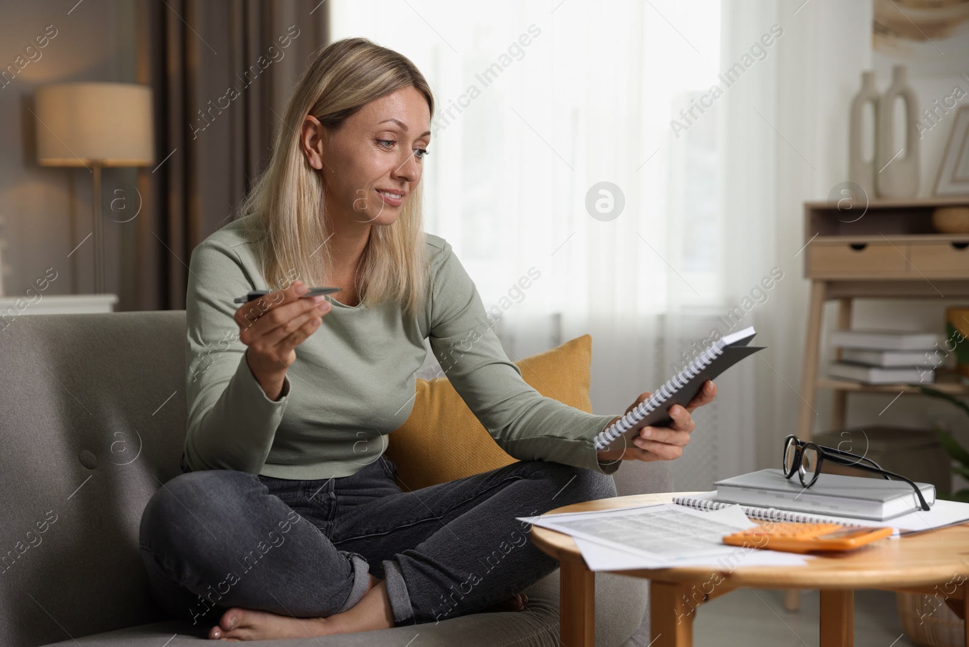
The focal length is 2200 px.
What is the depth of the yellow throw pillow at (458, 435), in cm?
350.8
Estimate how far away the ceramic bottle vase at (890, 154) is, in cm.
421.4
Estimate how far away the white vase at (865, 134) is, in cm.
428.1
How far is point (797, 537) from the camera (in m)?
2.803
